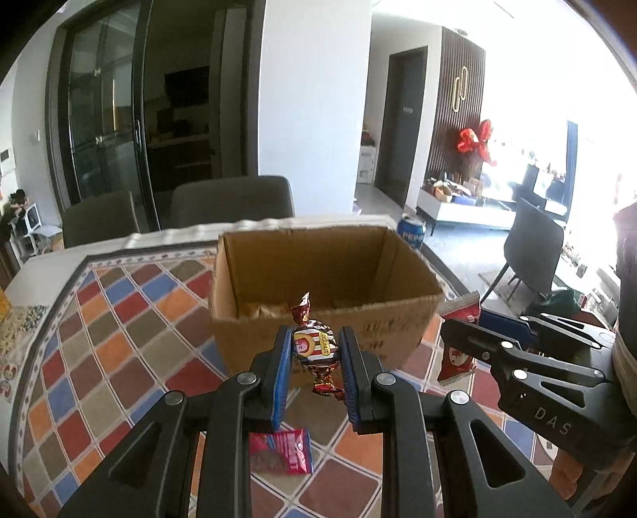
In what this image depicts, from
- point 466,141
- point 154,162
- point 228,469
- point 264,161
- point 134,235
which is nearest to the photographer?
point 228,469

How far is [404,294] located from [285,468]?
0.260m

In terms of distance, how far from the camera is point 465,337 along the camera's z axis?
12.1cm

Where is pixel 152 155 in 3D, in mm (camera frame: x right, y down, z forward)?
(-2201, -1563, 2501)

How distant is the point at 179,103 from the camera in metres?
2.329

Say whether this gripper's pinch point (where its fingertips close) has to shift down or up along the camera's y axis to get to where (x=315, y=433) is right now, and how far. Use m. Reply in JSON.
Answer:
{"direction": "down", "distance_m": 0.155}

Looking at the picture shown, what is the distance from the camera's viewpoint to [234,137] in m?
1.263

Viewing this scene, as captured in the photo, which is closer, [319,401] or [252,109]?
[319,401]

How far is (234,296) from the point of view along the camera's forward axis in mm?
351

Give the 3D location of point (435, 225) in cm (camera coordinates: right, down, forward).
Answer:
(121.1, -46.0, 223.6)

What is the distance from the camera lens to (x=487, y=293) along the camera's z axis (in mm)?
1366

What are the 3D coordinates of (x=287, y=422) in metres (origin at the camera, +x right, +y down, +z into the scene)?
(-0.034, 0.181, 0.251)

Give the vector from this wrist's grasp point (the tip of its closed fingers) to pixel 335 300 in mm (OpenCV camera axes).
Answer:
(34, 14, 269)

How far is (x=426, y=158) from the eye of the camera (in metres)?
2.199

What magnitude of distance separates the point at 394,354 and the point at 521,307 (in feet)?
6.468

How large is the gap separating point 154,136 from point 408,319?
374.1 cm

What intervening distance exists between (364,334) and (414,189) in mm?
2722

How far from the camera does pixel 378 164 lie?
10.834 ft

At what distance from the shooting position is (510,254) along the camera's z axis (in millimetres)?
1123

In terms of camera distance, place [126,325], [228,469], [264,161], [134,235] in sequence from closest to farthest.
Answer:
[228,469]
[126,325]
[134,235]
[264,161]

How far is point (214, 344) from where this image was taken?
333 mm

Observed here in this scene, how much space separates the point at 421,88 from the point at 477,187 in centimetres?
132.5

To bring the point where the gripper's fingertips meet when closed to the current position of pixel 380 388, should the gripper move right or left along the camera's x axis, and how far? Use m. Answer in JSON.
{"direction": "right", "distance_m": 0.022}

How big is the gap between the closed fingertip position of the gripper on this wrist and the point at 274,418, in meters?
0.066

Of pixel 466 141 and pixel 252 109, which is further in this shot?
pixel 466 141

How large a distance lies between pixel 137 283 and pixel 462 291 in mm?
699
